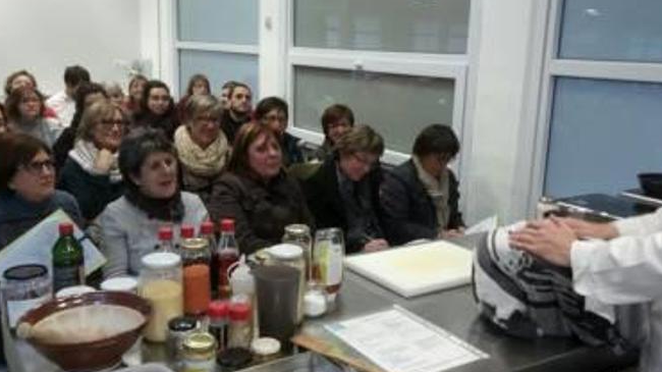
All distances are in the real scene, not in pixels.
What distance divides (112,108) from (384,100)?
152 centimetres

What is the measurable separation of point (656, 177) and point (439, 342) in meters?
1.15

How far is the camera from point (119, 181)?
9.32ft

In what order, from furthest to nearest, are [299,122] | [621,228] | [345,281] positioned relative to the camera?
1. [299,122]
2. [345,281]
3. [621,228]

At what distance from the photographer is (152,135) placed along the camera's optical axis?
81.5 inches

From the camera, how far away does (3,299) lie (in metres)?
1.34

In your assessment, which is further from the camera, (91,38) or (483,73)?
(91,38)

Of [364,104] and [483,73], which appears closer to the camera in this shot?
[483,73]

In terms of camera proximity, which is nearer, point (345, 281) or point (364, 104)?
point (345, 281)

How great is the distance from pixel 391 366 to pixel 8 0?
6.21 meters

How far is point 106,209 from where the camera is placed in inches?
76.6

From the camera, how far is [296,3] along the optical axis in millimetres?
4303

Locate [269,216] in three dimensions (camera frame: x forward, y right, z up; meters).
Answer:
(2.30, -0.23, -0.11)

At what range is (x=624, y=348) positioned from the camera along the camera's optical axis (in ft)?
4.19

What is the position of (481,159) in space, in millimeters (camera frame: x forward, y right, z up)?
(2974, 731, 129)

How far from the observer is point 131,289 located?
1281 mm

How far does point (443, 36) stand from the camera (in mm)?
3208

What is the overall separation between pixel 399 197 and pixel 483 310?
144 cm

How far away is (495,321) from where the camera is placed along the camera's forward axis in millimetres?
1353

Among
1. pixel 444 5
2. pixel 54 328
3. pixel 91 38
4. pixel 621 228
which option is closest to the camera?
pixel 54 328

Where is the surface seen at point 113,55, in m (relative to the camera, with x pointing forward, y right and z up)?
(6.65, -2.33, 1.40)

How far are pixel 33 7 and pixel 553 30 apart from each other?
540cm

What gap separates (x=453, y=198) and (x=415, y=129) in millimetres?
656
